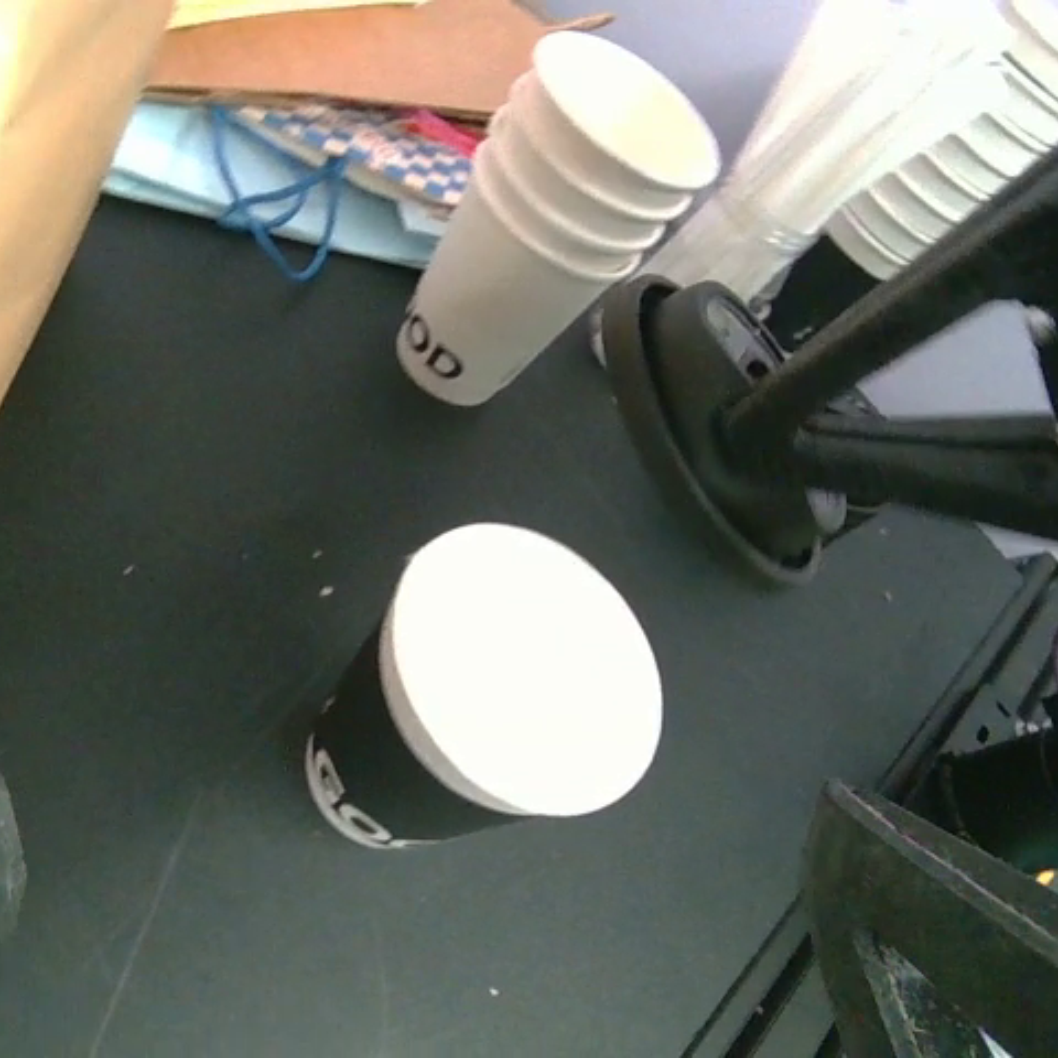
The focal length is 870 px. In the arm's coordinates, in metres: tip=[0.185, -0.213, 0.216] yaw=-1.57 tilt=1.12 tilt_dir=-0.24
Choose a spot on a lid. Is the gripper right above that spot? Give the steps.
Lid: at (521, 677)
Spot straight below the gripper: (93, 1020)
Gap right in the image ~ 0.082 m
Gap up in the image ~ 0.081 m
Image right, in the arm's axes = (cos(yaw), sin(yaw)) = (cos(-1.57), sin(-1.57)) = (0.001, -1.000)
Image up, in the arm's axes = (-sin(yaw), cos(yaw)) = (1.000, 0.001)
Move = gap right * image right + gap up * image up = 0.082 * (0.001, -1.000) + 0.081 * (1.000, 0.001) = (0.081, -0.082) m
New position = tip + move = (0.185, -0.213) + (0.081, -0.082) = (0.266, -0.295) m
Distance to move = sqrt(0.081**2 + (-0.082)**2) = 0.115 m
Lined up (within 0.02 m)? 0.115 >= 0.02, so no
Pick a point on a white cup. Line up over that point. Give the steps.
White cup: at (497, 296)
Spot straight below the gripper: (93, 1020)
Gap right in the image ~ 0.100 m
Gap up in the image ~ 0.282 m
Image right, in the arm's axes = (cos(yaw), sin(yaw)) = (cos(-1.57), sin(-1.57)) = (0.001, -1.000)
Image up, in the arm's axes = (-sin(yaw), cos(yaw)) = (1.000, 0.001)
Move = gap right * image right + gap up * image up = 0.100 * (0.001, -1.000) + 0.282 * (1.000, 0.001) = (0.282, -0.100) m
New position = tip + move = (0.185, -0.213) + (0.282, -0.100) = (0.467, -0.313) m
Distance to move = sqrt(0.282**2 + (-0.100)**2) = 0.299 m
Lined up before moving (within 0.02 m)? 0.299 >= 0.02, so no
